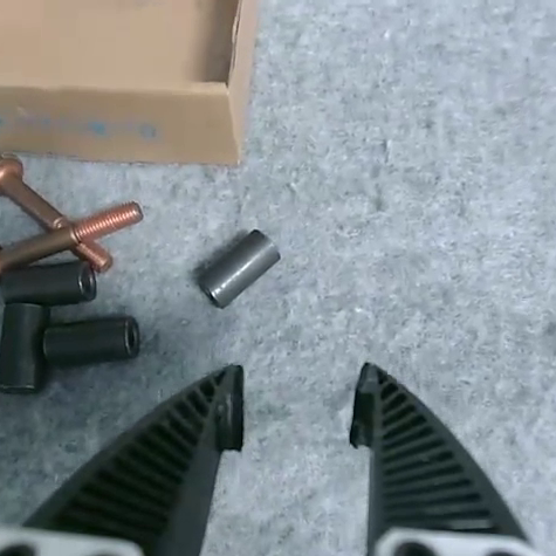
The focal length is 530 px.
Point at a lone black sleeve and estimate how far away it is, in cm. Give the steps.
Pixel: (239, 267)
Edge pixels: (206, 296), (270, 240)
Span in pixels = √((270 - 206)² + (296 - 240)²) = 85 px
Actual span ≈ 3.6 cm
Depth = focal length · actual span / span in pixels = 530 · 3.6 / 85 = 22.4 cm
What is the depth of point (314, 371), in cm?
21.7
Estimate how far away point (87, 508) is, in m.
0.081
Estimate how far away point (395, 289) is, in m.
0.229
